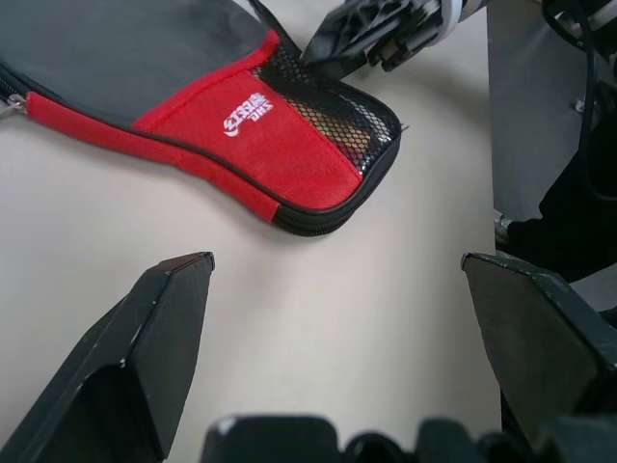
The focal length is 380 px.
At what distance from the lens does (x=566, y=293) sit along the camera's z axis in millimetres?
70

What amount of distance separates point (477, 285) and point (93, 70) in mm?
219

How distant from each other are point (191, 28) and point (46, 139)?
0.392 ft

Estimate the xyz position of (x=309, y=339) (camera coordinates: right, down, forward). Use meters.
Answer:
(0.001, 0.051, 0.183)

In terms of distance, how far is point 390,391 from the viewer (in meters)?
0.185

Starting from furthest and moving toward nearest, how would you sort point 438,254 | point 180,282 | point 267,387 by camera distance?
point 438,254
point 267,387
point 180,282

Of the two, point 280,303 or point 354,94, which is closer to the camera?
point 280,303

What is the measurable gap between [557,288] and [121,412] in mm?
80

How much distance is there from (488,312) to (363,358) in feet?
0.351

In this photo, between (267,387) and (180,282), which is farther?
(267,387)

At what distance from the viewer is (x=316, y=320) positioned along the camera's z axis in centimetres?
18.9

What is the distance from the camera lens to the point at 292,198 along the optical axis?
201mm

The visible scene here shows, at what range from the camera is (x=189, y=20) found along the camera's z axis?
25.3 centimetres

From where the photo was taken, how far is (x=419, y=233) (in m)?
0.240

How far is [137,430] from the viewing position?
6.3 centimetres

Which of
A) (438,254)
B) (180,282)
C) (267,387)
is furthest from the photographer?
(438,254)

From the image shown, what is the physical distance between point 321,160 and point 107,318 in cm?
17.0

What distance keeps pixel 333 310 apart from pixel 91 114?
156mm

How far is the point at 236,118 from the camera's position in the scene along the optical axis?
0.219 m

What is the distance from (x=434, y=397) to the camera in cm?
19.0

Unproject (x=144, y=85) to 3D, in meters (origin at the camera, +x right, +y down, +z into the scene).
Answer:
(-0.092, -0.083, 0.212)

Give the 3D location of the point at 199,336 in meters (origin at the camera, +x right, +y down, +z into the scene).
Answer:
(-0.026, 0.025, 0.090)
